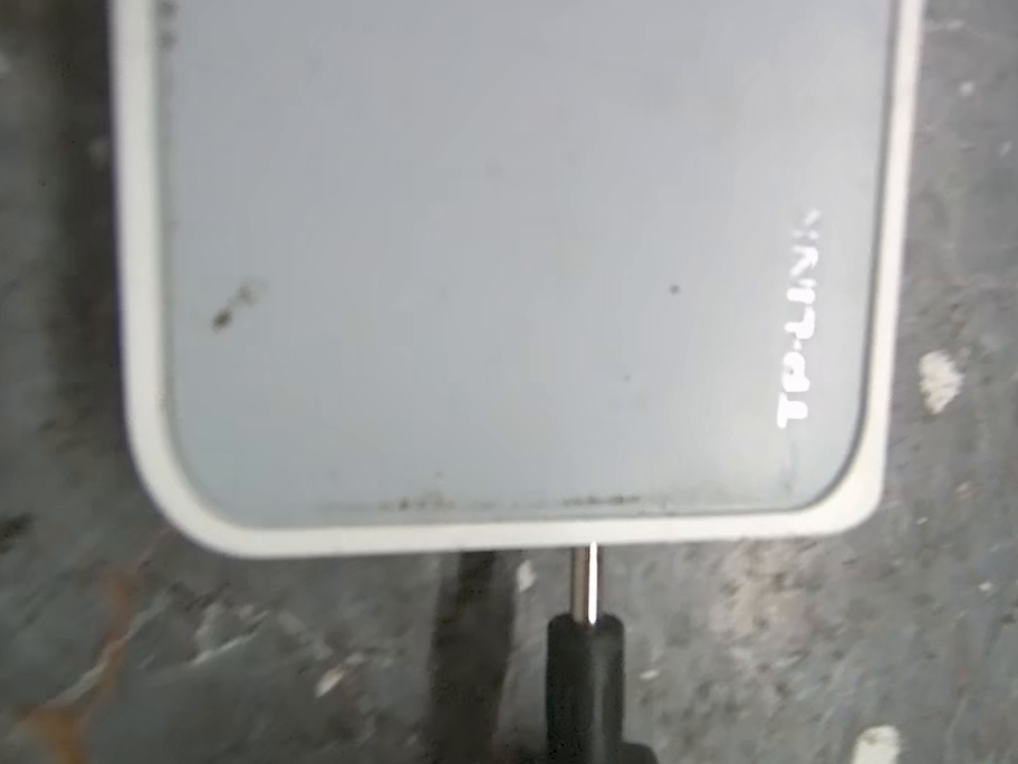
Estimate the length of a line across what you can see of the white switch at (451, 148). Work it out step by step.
Physical size: about 7.7 cm
Edges: (115, 148), (910, 148)
Size in pixels = 910 - 115 = 795 px
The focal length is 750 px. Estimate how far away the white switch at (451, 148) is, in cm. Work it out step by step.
Depth = focal length * physical size / size in pixels = 750 * 7.7 / 795 = 7.3 cm
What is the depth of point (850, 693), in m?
0.10
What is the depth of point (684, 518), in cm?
7.9
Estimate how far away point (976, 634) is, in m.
0.11
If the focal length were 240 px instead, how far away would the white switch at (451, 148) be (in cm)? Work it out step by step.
Depth = focal length * physical size / size in pixels = 240 * 7.7 / 795 = 2.3 cm
